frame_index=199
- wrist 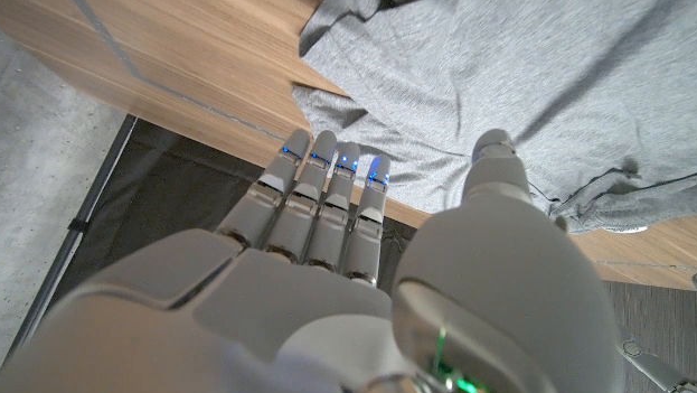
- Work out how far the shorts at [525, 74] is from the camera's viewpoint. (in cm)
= 20.5
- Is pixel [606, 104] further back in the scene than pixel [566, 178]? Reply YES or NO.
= NO
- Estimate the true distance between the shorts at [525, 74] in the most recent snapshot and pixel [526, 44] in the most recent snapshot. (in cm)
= 2.8
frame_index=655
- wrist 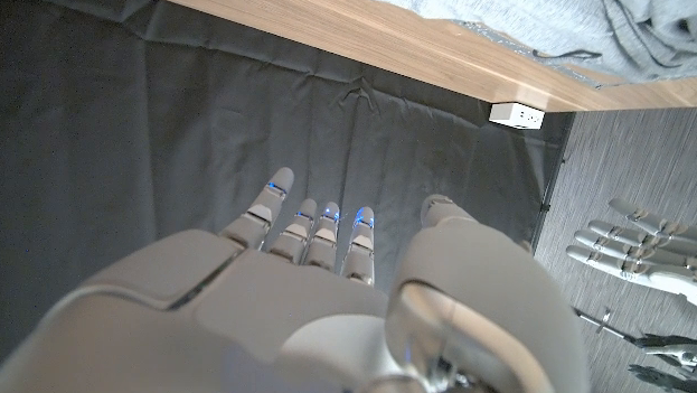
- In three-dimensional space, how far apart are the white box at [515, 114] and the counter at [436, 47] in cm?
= 42.9
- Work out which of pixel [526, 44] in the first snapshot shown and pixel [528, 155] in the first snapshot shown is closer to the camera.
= pixel [526, 44] in the first snapshot shown
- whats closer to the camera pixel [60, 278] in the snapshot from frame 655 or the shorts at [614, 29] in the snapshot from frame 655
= shorts at [614, 29] in the snapshot from frame 655
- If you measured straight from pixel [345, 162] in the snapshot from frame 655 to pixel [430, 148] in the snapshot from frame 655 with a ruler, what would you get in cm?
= 25.5
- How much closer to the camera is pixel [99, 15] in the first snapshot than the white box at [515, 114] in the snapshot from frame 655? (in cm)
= 41.6
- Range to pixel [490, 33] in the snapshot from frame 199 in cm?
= 18.3
